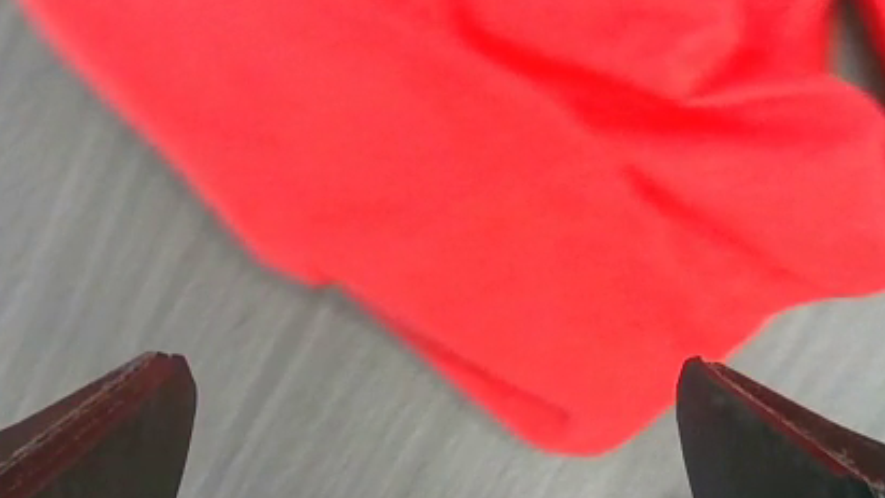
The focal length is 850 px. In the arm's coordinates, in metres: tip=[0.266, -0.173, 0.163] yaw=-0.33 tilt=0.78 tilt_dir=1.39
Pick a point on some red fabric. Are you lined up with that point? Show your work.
Red fabric: at (466, 20)
Going straight down, the gripper lands at: (493, 286)
Error right in the image ≈ -0.006 m
Error up in the image ≈ 0.078 m
Image right, in the arm's axes = (cos(yaw), sin(yaw)) = (cos(-0.33), sin(-0.33)) = (0.946, -0.324)
Image up, in the arm's axes = (-sin(yaw), cos(yaw)) = (0.324, 0.946)
Move = error right × image right + error up × image up = -0.006 × (0.946, -0.324) + 0.078 × (0.324, 0.946) = (0.020, 0.076) m
New position = tip + move = (0.266, -0.173) + (0.020, 0.076) = (0.286, -0.097) m
Length of the move = √(0.020² + 0.076²) = 0.079 m
Lined up (within 0.02 m)? 0.079 ≥ 0.02, so no
